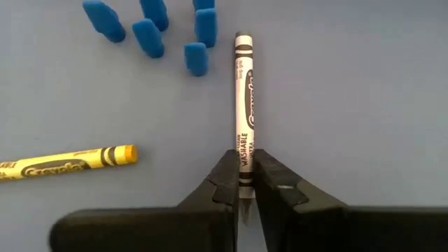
The Euclidean distance from the gripper fingertips to the white crayon @ <244, 116> is 1 in.
Measured sideways from the fingers, the position of the yellow crayon @ <66, 162> is 3 in left.
